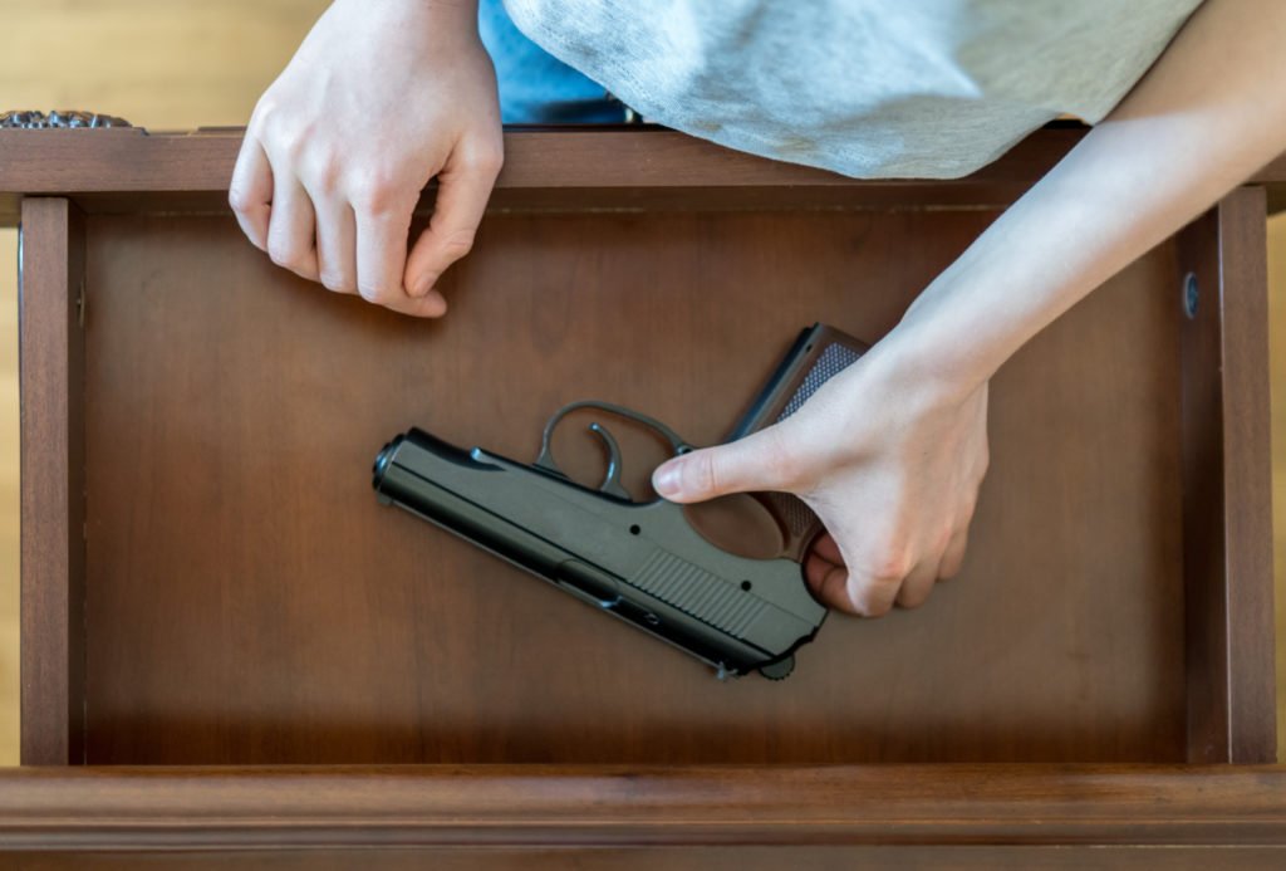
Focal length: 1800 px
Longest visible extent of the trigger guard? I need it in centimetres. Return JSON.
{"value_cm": 5.4}

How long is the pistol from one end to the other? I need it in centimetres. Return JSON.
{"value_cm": 15.0}

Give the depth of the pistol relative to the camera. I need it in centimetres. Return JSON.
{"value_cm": 62.2}

